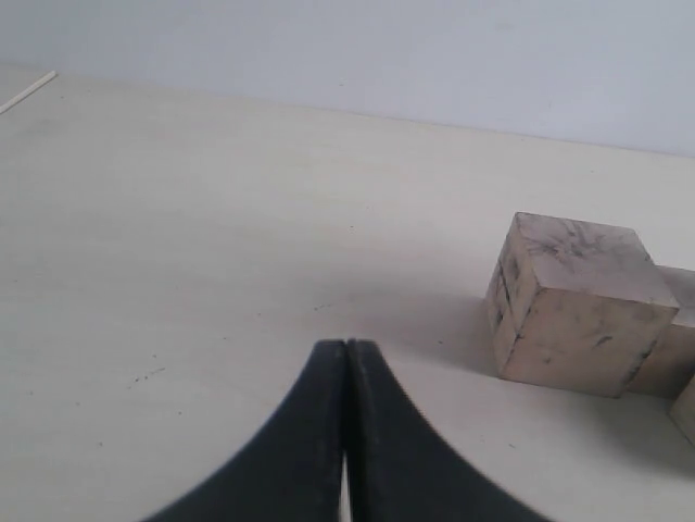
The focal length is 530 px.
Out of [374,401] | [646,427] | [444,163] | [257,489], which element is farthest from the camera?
[444,163]

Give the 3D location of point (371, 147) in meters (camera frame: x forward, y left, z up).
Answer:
(0.597, -0.030, 0.100)

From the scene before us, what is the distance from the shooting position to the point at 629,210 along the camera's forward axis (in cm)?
54.1

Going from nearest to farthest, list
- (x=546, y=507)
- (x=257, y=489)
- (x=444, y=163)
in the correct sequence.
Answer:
(x=257, y=489)
(x=546, y=507)
(x=444, y=163)

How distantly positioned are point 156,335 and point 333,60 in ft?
1.353

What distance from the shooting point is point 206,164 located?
0.529 metres

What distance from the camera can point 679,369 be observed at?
0.328m

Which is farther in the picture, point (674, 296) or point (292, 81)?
point (292, 81)

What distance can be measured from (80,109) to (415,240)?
0.411 m

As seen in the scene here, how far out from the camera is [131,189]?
47.8cm

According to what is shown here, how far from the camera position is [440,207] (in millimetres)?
508

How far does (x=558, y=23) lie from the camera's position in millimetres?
591

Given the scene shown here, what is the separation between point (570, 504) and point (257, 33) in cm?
55.9

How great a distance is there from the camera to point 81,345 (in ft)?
1.094

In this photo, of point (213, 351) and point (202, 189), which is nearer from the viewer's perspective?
point (213, 351)

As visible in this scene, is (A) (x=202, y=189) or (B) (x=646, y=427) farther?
(A) (x=202, y=189)

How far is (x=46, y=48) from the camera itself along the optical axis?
2.196 feet

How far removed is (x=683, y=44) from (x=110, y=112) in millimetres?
638

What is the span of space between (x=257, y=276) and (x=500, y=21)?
0.408 m

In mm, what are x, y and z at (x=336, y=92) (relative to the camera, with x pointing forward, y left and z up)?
(656, 12, 176)

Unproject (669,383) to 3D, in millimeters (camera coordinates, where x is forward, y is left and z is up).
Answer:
(335, -201, -91)

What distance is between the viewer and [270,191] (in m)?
0.498

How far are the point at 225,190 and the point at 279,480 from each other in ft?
1.456
